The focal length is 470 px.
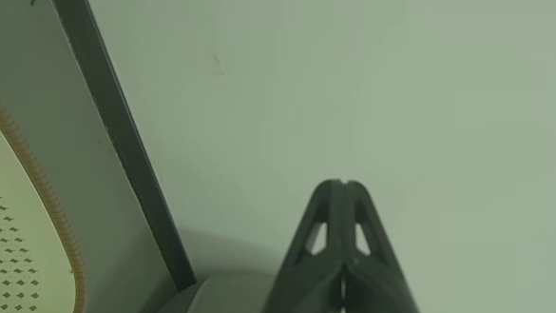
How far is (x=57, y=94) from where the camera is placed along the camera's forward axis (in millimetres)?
700

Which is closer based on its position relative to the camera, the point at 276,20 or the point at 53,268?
the point at 53,268

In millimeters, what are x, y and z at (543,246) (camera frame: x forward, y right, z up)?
(663, 410, -139)

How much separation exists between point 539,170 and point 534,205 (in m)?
0.059

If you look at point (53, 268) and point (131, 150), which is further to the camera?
point (131, 150)

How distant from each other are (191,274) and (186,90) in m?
0.367

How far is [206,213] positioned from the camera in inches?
31.57

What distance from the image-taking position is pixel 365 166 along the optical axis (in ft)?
2.289

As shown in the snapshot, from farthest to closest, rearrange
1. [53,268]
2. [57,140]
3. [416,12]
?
[57,140], [416,12], [53,268]

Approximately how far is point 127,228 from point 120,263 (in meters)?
0.061

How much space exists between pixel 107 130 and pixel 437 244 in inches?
22.18

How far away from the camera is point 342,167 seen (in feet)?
2.311

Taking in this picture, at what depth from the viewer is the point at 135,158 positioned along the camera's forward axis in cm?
77.8

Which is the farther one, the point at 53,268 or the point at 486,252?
the point at 486,252

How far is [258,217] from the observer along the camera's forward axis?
785 millimetres

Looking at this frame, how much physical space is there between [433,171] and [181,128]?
0.390m

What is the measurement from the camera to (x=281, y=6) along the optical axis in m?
0.613

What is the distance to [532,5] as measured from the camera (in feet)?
1.765

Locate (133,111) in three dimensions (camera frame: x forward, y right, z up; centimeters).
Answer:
(73.6, -21.6, 6.7)

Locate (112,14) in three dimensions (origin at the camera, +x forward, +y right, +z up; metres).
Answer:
(0.665, -0.222, 0.192)

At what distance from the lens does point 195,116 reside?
0.715m

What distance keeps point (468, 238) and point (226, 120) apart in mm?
423

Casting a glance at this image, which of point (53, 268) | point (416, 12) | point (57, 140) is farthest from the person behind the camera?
point (57, 140)
